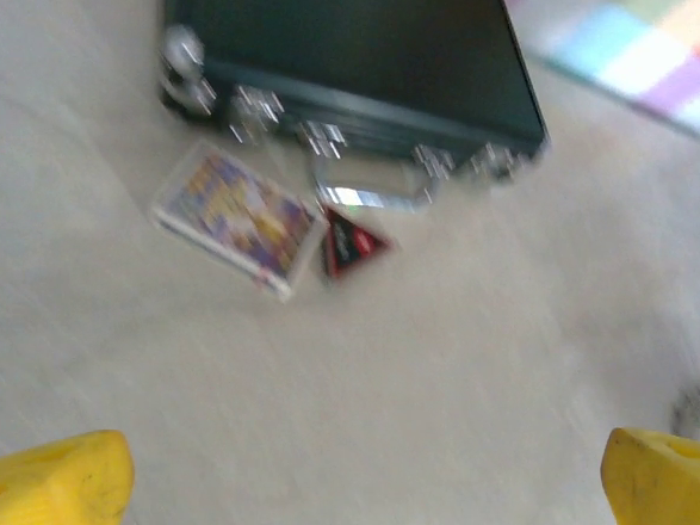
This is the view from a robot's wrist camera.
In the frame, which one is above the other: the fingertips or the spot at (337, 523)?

the fingertips

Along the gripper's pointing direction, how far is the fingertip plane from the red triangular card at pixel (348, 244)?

9.1 inches

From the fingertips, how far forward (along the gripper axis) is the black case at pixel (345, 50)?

10.7 inches

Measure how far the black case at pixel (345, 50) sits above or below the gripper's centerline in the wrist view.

up 2.8 inches

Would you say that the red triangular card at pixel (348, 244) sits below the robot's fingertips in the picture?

no

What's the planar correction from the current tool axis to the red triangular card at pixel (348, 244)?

left 0.4 inches, down 1.9 inches

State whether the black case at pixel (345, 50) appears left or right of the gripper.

left

